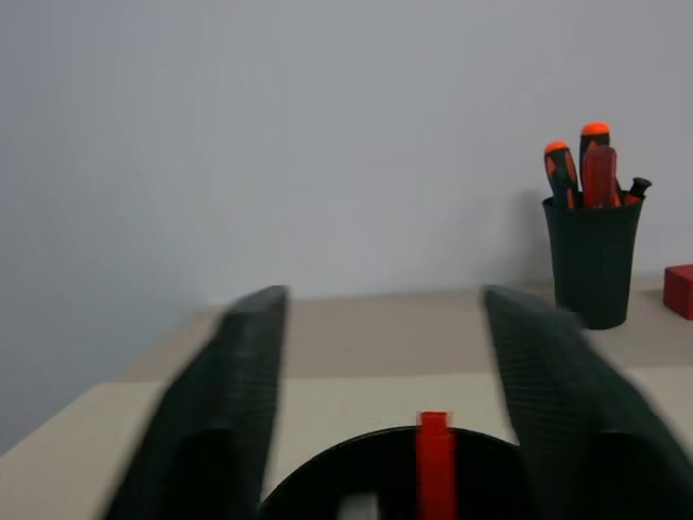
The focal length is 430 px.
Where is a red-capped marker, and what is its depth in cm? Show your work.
Location: (433, 466)
Edges: (417, 466), (453, 465)
Size in the image = √((453 − 417)² + (466 − 465)²) = 36 px
Actual size ≈ 1.2 cm
Depth = focal length × actual size / size in the image = 430 × 1.2 / 36 = 14.3 cm
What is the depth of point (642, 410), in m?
0.063
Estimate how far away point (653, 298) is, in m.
0.447
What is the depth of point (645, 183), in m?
0.379
